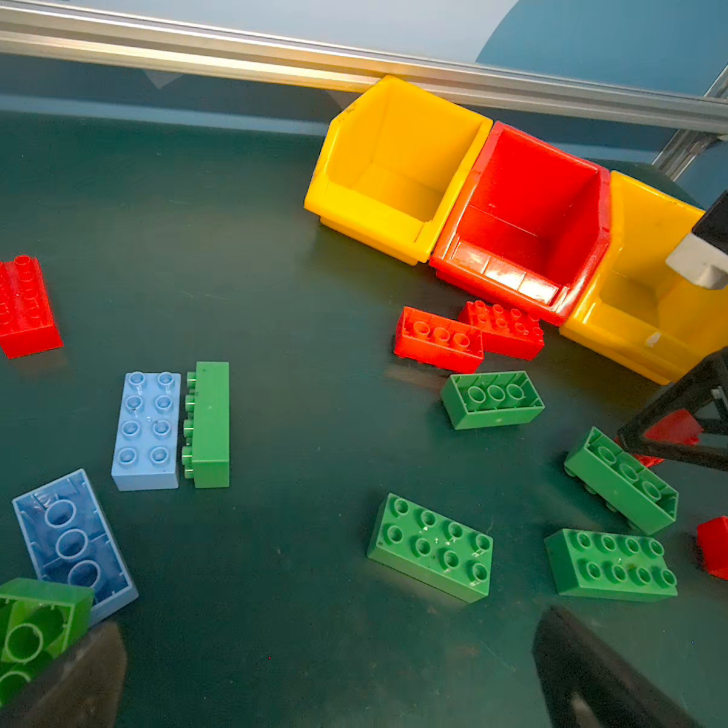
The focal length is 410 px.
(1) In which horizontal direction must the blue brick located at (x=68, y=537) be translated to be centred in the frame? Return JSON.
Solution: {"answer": "right"}
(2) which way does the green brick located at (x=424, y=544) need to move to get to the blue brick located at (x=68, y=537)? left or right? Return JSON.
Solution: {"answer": "left"}
